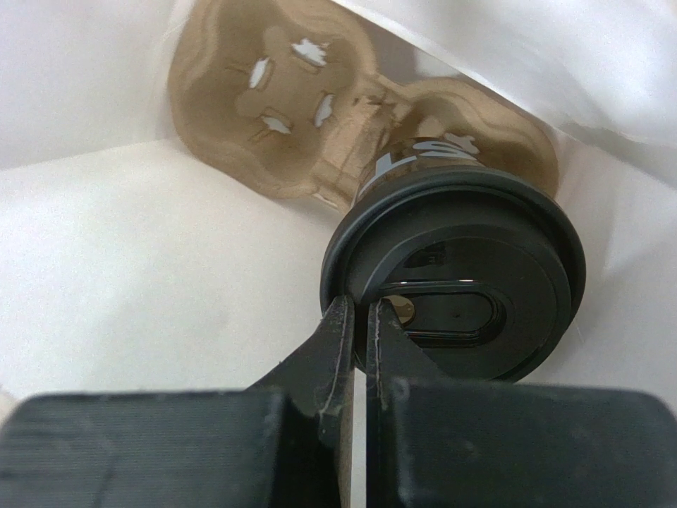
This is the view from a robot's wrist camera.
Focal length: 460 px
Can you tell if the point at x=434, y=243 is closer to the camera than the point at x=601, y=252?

Yes.

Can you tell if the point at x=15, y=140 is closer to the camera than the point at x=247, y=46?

No.

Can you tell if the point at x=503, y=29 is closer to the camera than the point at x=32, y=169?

Yes.

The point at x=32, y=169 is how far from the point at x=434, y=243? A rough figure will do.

~13 inches.

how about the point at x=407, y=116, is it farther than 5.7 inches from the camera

Yes.

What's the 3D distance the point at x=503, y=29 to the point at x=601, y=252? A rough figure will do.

~6 inches.

